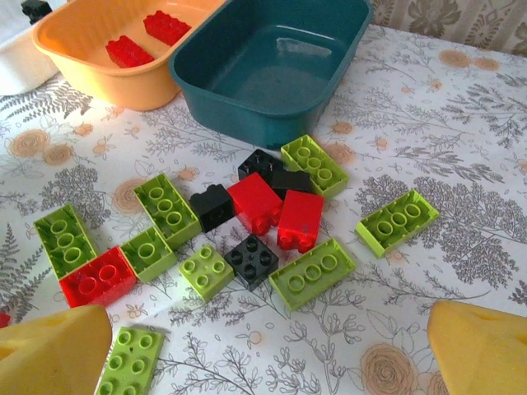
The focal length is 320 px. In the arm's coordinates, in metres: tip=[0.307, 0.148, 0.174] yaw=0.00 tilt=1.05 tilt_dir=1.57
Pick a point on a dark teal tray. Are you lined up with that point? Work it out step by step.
Dark teal tray: at (258, 72)
Going straight down, the gripper lands at: (270, 379)
Offset right in the picture: about -0.007 m
Offset up in the picture: about 0.340 m
Picture right, in the arm's axes = (cos(yaw), sin(yaw)) = (cos(0.00), sin(0.00)) = (1.000, 0.000)
Picture up, in the arm's axes = (-sin(yaw), cos(yaw)) = (0.000, 1.000)
Move = offset right * picture right + offset up * picture up = -0.007 * (1.000, 0.000) + 0.340 * (0.000, 1.000) = (-0.007, 0.340) m
Goal = tip + move = (0.307, 0.148) + (-0.007, 0.340) = (0.300, 0.488) m
Length of the move = sqrt((-0.007)^2 + 0.340^2) = 0.340 m
Lined up (within 0.02 m)? 0.340 >= 0.02, so no
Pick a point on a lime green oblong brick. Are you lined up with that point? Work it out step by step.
Lime green oblong brick: at (323, 267)
Going straight down, the gripper lands at: (270, 379)
Offset right in the picture: about 0.044 m
Offset up in the picture: about 0.077 m
Picture right, in the arm's axes = (cos(yaw), sin(yaw)) = (cos(0.00), sin(0.00)) = (1.000, 0.000)
Picture up, in the arm's axes = (-sin(yaw), cos(yaw)) = (0.000, 1.000)
Move = offset right * picture right + offset up * picture up = 0.044 * (1.000, 0.000) + 0.077 * (0.000, 1.000) = (0.044, 0.077) m
Goal = tip + move = (0.307, 0.148) + (0.044, 0.077) = (0.351, 0.225) m
Length of the move = sqrt(0.044^2 + 0.077^2) = 0.089 m
Lined up (within 0.02 m)? 0.089 >= 0.02, so no
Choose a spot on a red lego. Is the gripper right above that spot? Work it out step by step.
Red lego: at (257, 203)
Going straight down, the gripper lands at: (270, 379)
Offset right in the picture: about -0.008 m
Offset up in the picture: about 0.125 m
Picture right, in the arm's axes = (cos(yaw), sin(yaw)) = (cos(0.00), sin(0.00)) = (1.000, 0.000)
Picture up, in the arm's axes = (-sin(yaw), cos(yaw)) = (0.000, 1.000)
Move = offset right * picture right + offset up * picture up = -0.008 * (1.000, 0.000) + 0.125 * (0.000, 1.000) = (-0.008, 0.125) m
Goal = tip + move = (0.307, 0.148) + (-0.008, 0.125) = (0.299, 0.273) m
Length of the move = sqrt((-0.008)^2 + 0.125^2) = 0.125 m
Lined up (within 0.02 m)? 0.125 >= 0.02, so no
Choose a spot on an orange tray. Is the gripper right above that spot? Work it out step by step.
Orange tray: at (74, 34)
Going straight down, the gripper lands at: (270, 379)
Offset right in the picture: about -0.229 m
Offset up in the picture: about 0.360 m
Picture right, in the arm's axes = (cos(yaw), sin(yaw)) = (cos(0.00), sin(0.00)) = (1.000, 0.000)
Picture up, in the arm's axes = (-sin(yaw), cos(yaw)) = (0.000, 1.000)
Move = offset right * picture right + offset up * picture up = -0.229 * (1.000, 0.000) + 0.360 * (0.000, 1.000) = (-0.229, 0.360) m
Goal = tip + move = (0.307, 0.148) + (-0.229, 0.360) = (0.078, 0.508) m
Length of the move = sqrt((-0.229)^2 + 0.360^2) = 0.427 m
Lined up (within 0.02 m)? 0.427 >= 0.02, so no
